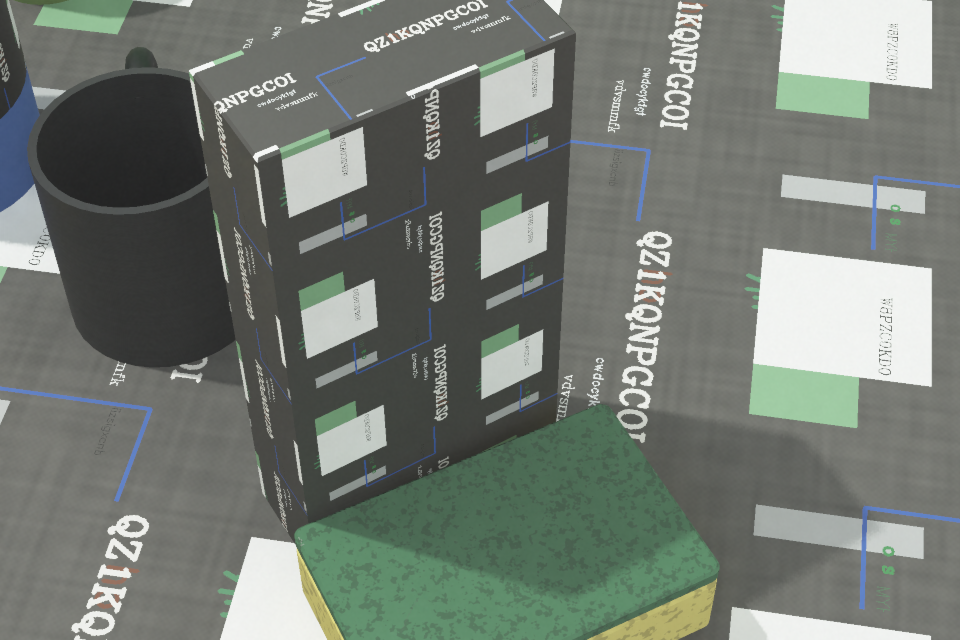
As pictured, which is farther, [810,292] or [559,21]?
[810,292]

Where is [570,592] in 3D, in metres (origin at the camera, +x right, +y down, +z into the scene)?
(0.026, 0.080, 0.501)

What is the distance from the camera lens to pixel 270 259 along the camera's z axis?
16.87 inches

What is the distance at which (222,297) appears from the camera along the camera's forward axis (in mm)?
587

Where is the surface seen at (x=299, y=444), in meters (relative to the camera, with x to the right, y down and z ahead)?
(-0.052, 0.036, 0.488)

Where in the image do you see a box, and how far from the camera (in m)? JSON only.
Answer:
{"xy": [391, 238], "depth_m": 0.448}

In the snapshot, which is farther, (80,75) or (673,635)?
(80,75)

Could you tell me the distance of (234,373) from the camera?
59.7cm

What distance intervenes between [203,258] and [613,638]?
0.606 feet

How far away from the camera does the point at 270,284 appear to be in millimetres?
439

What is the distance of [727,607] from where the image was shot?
0.536 m

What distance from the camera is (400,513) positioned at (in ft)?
1.702

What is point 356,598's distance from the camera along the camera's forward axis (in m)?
0.500

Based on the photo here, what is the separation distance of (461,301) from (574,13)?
272mm

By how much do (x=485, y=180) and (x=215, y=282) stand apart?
0.516 feet

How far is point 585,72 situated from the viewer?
698mm

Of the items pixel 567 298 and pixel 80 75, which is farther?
pixel 80 75

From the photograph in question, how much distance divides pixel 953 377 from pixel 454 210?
8.93 inches
